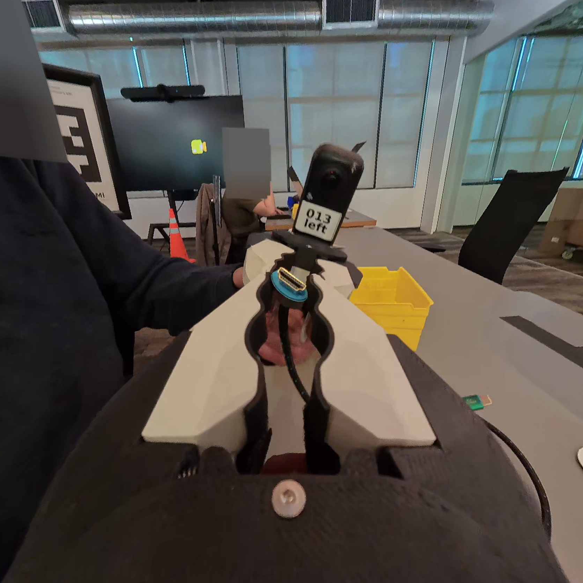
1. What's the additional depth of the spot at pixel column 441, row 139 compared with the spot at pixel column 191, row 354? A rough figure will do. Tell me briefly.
Around 4.6 meters, I think.
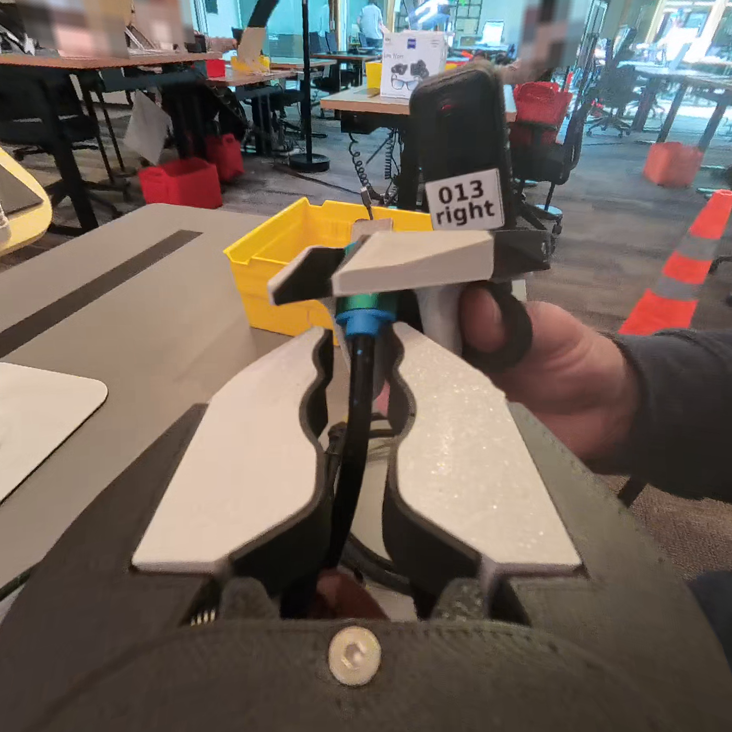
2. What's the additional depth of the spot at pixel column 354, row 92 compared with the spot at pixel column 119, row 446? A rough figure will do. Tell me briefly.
Around 1.5 meters, I think.
